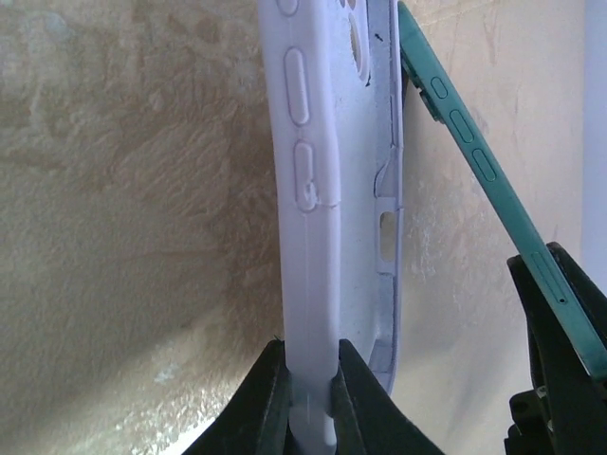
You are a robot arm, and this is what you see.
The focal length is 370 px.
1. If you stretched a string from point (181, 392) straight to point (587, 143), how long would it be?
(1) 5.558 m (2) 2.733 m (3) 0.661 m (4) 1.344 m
(3) 0.661 m
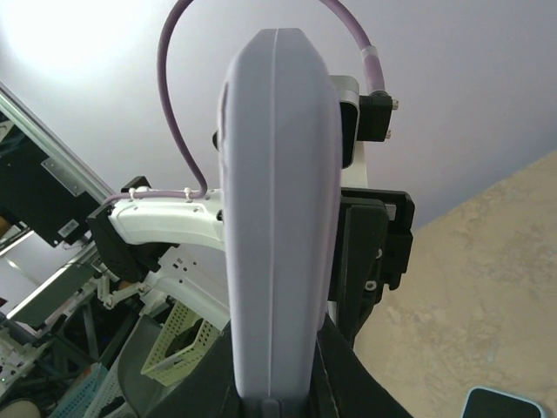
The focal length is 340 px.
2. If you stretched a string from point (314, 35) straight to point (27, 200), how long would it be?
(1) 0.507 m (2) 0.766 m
(2) 0.766 m
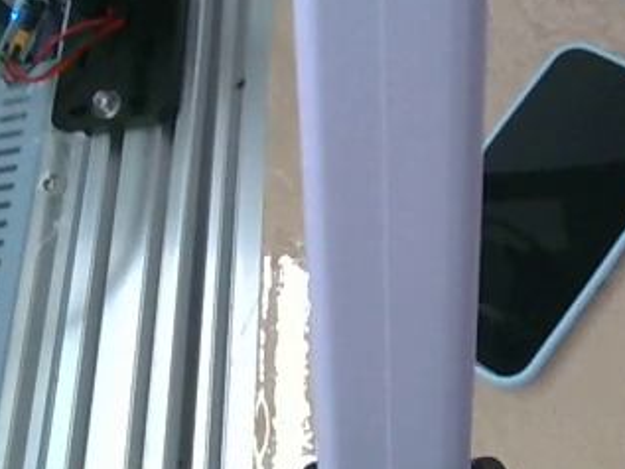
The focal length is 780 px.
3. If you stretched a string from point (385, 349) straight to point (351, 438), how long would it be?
0.008 m
